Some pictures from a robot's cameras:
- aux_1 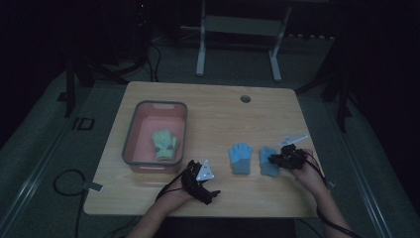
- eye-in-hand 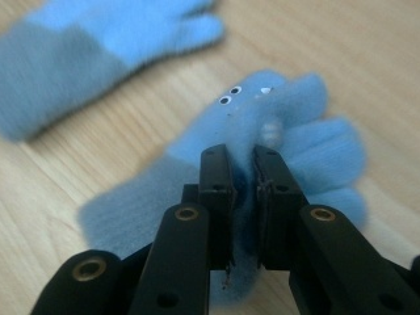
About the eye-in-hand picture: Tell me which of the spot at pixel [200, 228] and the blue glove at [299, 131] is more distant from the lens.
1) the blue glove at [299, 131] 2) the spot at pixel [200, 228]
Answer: 1) the blue glove at [299, 131]
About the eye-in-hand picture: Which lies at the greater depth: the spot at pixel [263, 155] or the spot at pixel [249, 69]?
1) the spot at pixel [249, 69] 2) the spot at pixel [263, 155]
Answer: 1) the spot at pixel [249, 69]
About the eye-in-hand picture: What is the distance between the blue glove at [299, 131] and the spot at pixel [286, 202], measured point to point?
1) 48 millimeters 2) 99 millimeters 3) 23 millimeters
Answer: 1) 48 millimeters
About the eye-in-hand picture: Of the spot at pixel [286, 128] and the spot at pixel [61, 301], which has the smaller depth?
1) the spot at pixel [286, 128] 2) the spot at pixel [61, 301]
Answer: 2) the spot at pixel [61, 301]
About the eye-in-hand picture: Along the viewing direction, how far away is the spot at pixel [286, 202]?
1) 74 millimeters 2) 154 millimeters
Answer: 1) 74 millimeters
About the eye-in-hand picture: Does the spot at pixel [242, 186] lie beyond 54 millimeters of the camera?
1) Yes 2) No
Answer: 1) Yes
